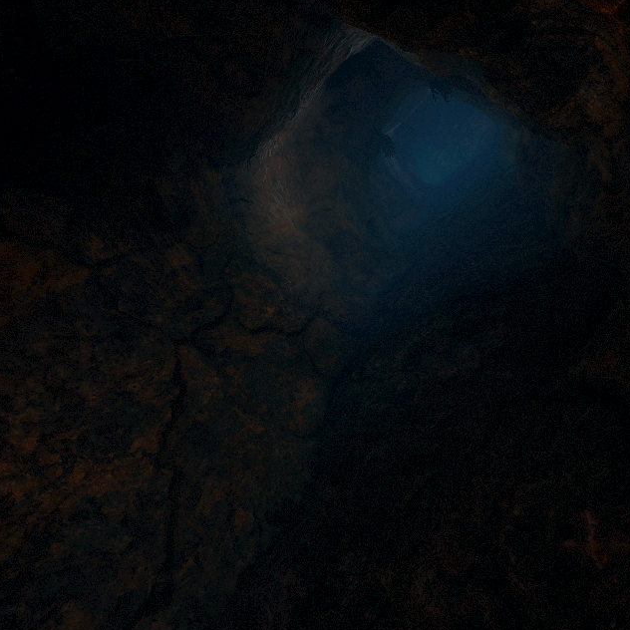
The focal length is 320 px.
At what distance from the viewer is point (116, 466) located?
3813mm

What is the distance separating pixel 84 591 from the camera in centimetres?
315

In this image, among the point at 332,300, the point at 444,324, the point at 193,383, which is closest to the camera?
the point at 193,383

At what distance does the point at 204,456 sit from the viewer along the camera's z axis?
415 cm

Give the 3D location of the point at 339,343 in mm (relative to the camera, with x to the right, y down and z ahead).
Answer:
(494, 574, 6424)

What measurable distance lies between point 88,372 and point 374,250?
8.02 m

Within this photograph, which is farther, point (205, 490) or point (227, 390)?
point (227, 390)

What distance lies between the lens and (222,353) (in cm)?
530

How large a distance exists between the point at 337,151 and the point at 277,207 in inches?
131

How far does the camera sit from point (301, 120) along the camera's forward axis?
802 cm

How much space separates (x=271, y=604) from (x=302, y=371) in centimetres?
344

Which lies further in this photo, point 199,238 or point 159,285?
point 199,238

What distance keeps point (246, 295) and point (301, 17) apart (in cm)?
409

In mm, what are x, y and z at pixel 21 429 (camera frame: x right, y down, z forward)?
(-3033, 1180, 3294)

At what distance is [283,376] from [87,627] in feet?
12.0

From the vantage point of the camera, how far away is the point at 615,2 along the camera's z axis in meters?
1.40

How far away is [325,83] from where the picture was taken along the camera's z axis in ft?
24.1

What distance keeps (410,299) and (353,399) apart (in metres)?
2.80

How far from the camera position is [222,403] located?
4.61 meters

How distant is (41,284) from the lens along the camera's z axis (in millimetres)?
3430

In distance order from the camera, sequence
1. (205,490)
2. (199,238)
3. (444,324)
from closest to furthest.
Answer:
1. (205,490)
2. (444,324)
3. (199,238)

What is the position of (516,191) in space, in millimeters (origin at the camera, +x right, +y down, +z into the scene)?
(5352, -3261, 8462)
